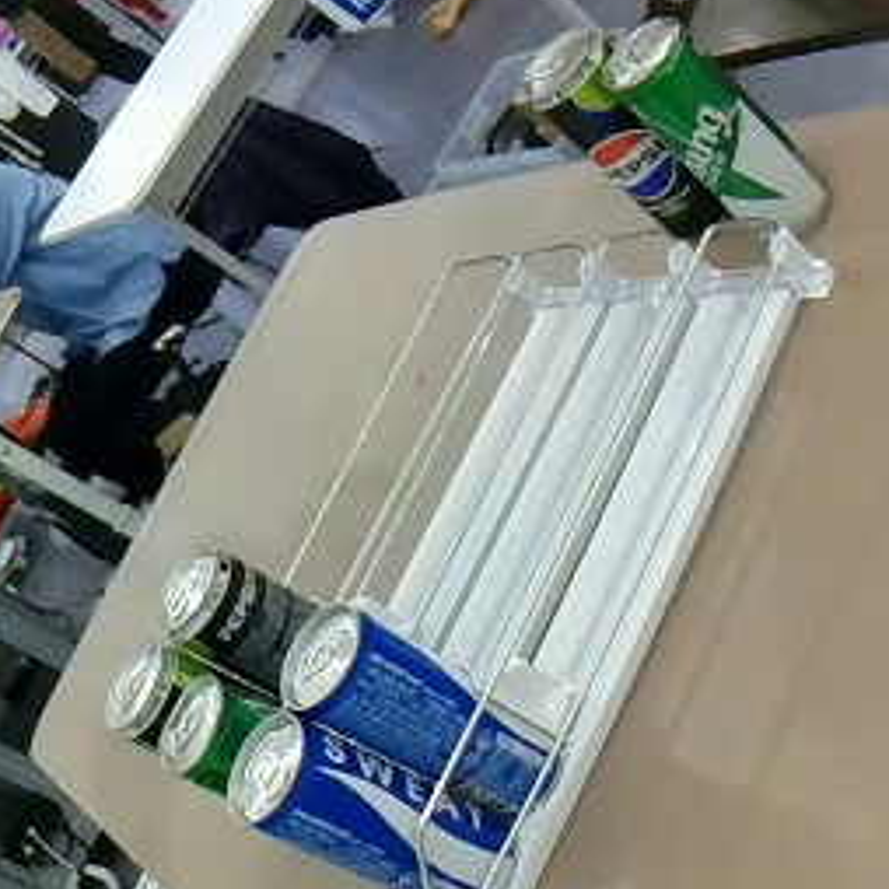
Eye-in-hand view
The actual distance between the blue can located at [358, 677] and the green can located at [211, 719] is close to 4 inches.
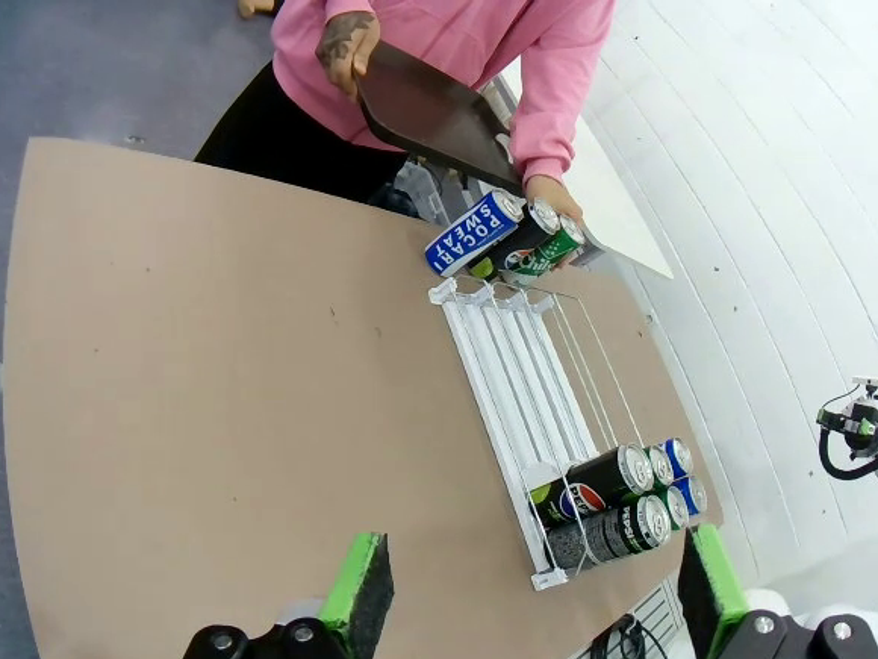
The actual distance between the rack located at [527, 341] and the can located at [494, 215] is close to 8 inches.
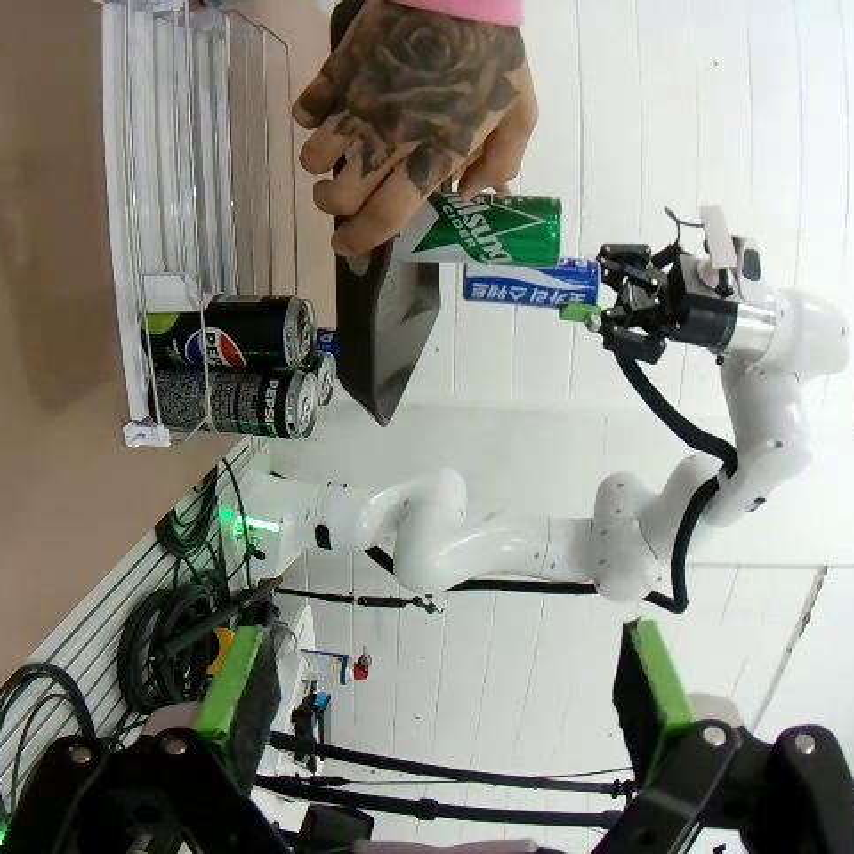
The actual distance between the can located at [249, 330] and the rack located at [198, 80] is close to 11 inches.
